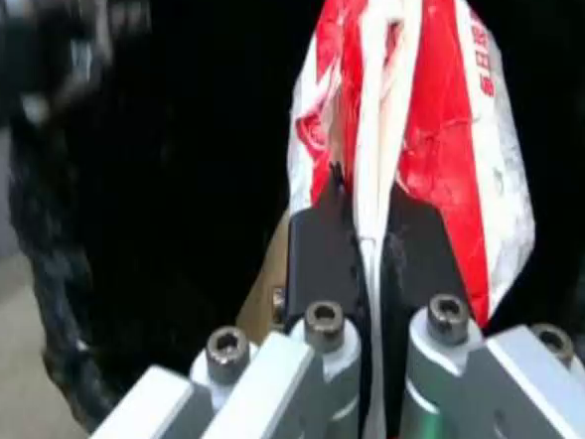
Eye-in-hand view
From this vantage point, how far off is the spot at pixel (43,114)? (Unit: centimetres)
20.3 centimetres.

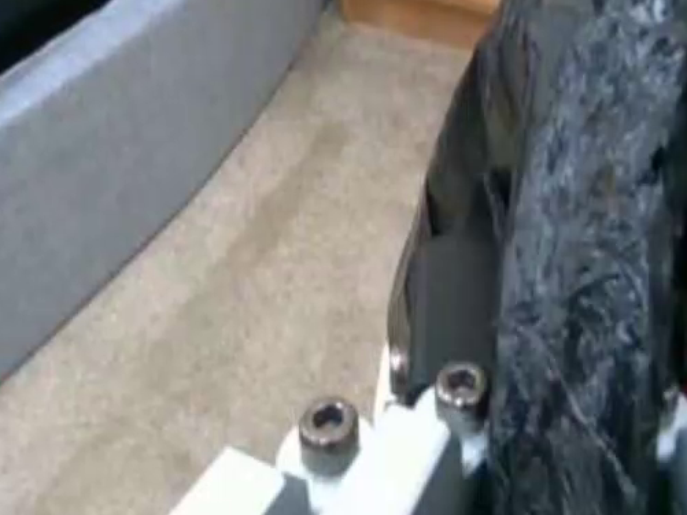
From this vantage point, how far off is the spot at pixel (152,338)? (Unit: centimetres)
66.1 centimetres.

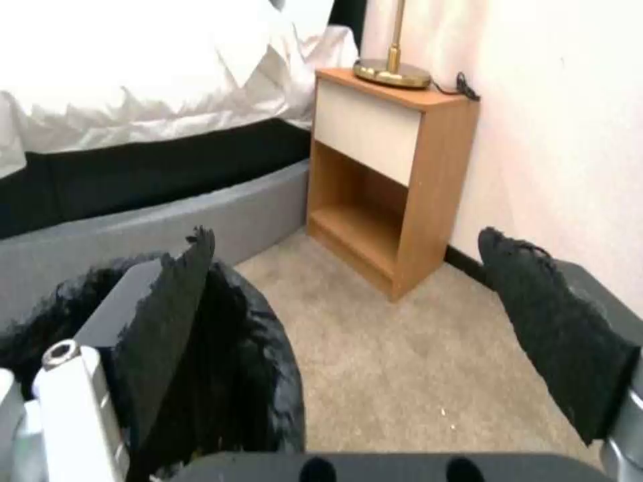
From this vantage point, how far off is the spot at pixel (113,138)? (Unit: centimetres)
69.7 centimetres.

